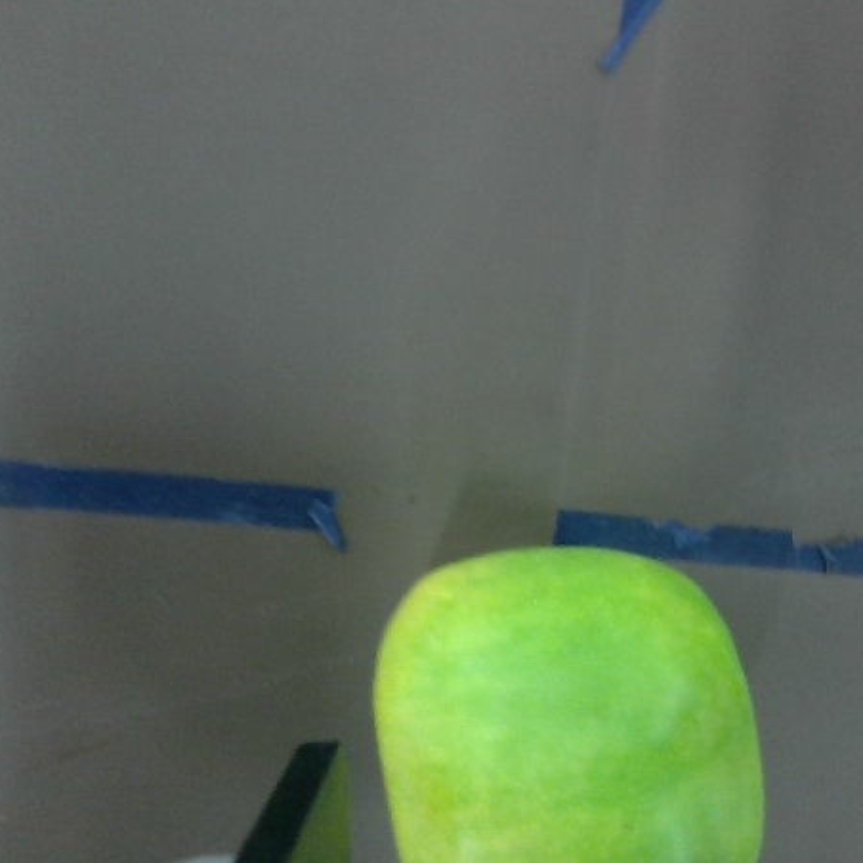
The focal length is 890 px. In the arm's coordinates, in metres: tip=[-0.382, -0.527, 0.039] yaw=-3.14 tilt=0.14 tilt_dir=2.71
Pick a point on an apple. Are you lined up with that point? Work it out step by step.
Apple: at (568, 732)
Going straight down, the gripper lands at: (610, 758)
Offset right in the picture ~ -0.008 m
Offset up in the picture ~ 0.007 m
Picture right, in the arm's axes = (cos(yaw), sin(yaw)) = (cos(-3.14), sin(-3.14)) = (-1.000, -0.002)
Picture up, in the arm's axes = (-sin(yaw), cos(yaw)) = (0.002, -1.000)
Move = offset right * picture right + offset up * picture up = -0.008 * (-1.000, -0.002) + 0.007 * (0.002, -1.000) = (0.008, -0.007) m
Target = tip + move = (-0.382, -0.527) + (0.008, -0.007) = (-0.374, -0.534) m
Length of the move = sqrt(0.008**2 + (-0.007)**2) = 0.011 m
Lined up (within 0.02 m)? 0.011 < 0.02, so yes
